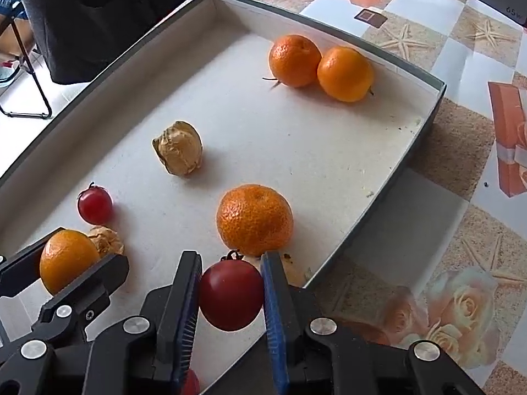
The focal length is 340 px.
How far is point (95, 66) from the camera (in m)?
0.821
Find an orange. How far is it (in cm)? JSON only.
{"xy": [254, 219], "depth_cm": 15.4}
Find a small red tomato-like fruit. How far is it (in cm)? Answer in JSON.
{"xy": [232, 291], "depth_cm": 10.3}
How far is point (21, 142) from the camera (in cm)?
118.4
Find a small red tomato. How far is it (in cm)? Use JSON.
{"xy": [95, 204], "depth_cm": 19.7}
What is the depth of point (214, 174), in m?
0.207
